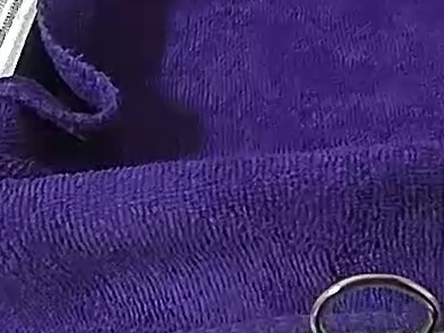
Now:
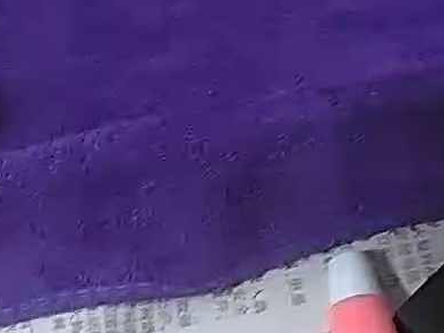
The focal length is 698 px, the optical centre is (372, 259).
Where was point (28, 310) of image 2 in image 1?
[243, 332]
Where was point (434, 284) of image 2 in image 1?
out of view
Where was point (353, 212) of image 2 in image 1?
out of view
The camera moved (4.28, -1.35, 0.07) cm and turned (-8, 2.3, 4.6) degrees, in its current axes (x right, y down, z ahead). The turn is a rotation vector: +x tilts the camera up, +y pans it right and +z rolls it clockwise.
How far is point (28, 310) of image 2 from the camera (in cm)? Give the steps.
Same point in image 1: (243, 332)
Lens distortion: too large to triangulate
Depth ≈ 13.5 cm
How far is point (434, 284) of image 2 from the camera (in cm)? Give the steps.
Same point in image 1: out of view, so can't triangulate
Depth ≈ 13.2 cm
